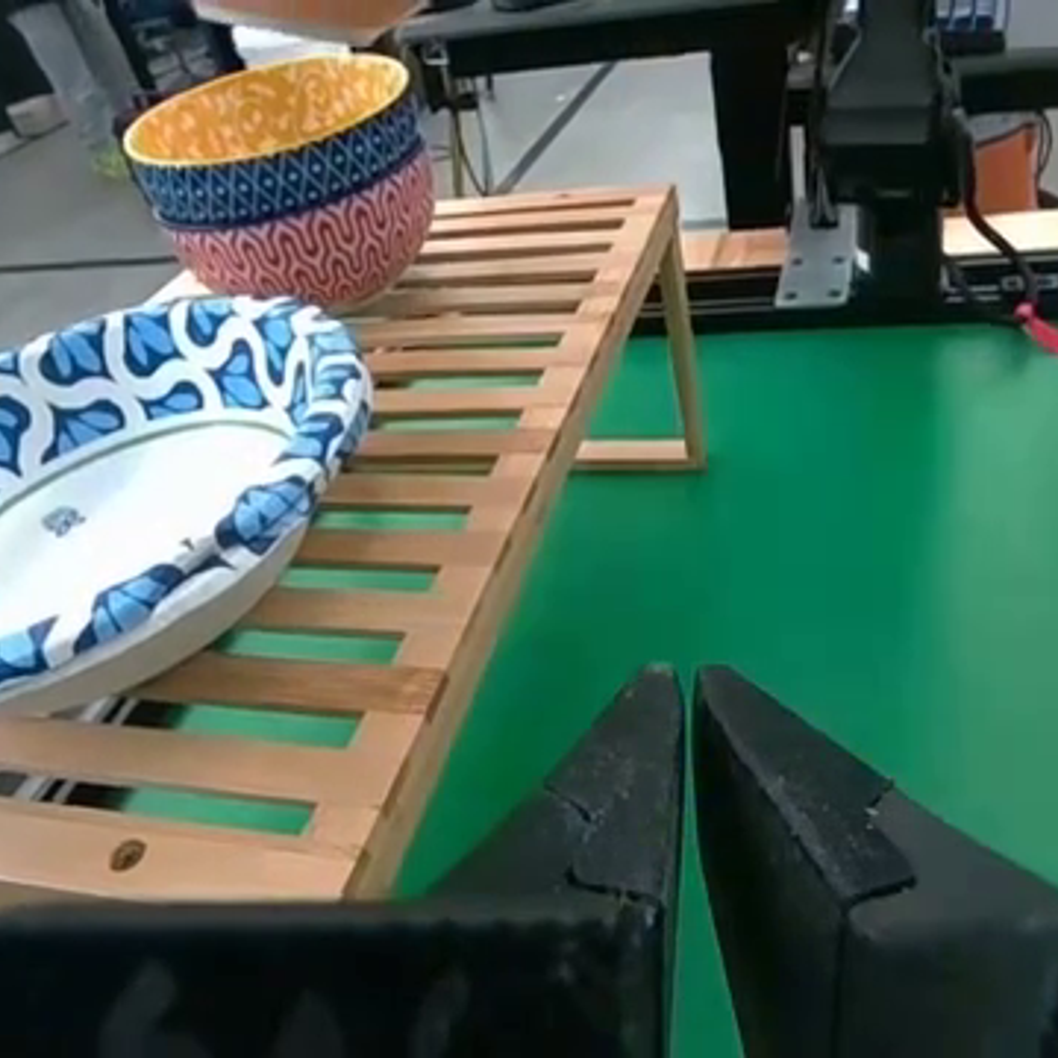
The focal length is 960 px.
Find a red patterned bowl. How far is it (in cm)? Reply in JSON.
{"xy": [327, 254], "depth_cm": 38.2}
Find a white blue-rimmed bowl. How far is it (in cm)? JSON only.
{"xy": [33, 539], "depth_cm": 30.4}
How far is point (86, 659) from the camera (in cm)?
20.5
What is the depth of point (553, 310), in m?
0.403
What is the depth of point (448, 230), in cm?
48.8
